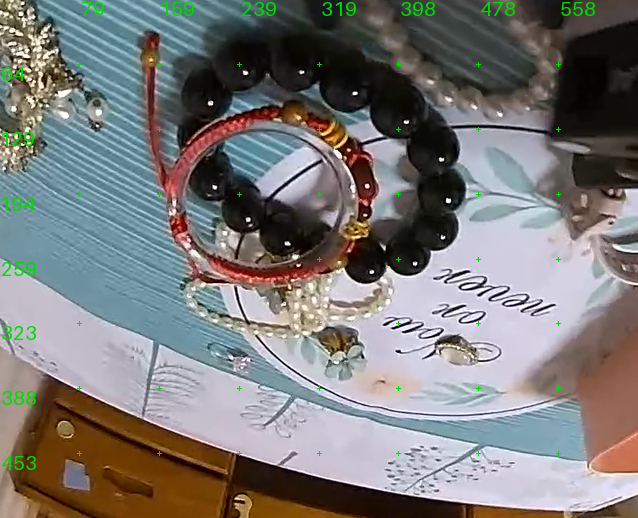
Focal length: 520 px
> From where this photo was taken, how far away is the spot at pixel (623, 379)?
Approximately 20.4 centimetres
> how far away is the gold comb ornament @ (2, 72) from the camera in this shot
Approximately 15.8 centimetres
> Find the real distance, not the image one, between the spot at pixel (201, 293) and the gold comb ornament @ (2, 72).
Approximately 12.4 centimetres
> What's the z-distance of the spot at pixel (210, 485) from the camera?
Approximately 84.2 centimetres
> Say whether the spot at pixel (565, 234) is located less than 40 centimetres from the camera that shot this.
Yes
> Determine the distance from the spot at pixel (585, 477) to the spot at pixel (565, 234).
Approximately 30.5 centimetres
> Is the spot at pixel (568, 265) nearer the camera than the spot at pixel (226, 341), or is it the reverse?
The spot at pixel (568, 265)
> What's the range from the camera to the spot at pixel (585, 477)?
Approximately 36.2 centimetres
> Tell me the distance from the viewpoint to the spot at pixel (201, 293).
Approximately 22.8 centimetres
